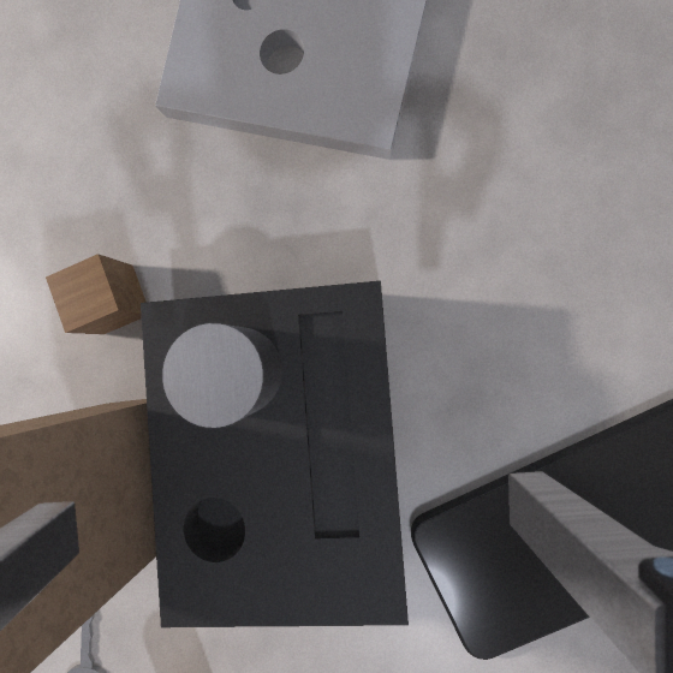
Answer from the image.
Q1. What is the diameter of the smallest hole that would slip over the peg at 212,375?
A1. 3.8 centimeters.

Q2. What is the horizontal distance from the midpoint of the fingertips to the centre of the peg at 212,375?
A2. 5.1 centimeters.

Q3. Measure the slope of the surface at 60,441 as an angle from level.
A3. 90°.

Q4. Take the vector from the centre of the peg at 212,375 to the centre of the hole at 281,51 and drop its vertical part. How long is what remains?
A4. 16.7 centimeters.

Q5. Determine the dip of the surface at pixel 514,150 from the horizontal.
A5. 0°.

